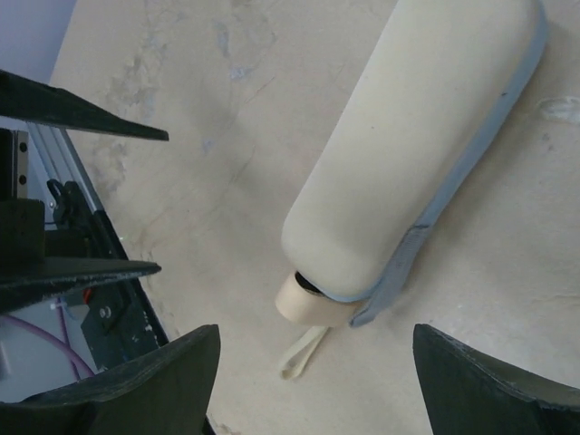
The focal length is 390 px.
deeper of the spot at pixel (368, 70) and the spot at pixel (359, 355): The spot at pixel (359, 355).
the spot at pixel (147, 258) depth from viewpoint: 0.433m.
the spot at pixel (155, 73) z distance from camera: 0.418m.
sensor-to-spot at pixel (547, 318) distance: 0.191m.
distance camera to the spot at pixel (518, 108): 0.199m.
point-to-point distance the spot at pixel (142, 247)–the spot at pixel (147, 258): 0.014m.
estimated 3D distance, the spot at pixel (547, 318) to the spot at pixel (155, 73): 0.406m.
the spot at pixel (142, 247) observed depth: 0.438m.
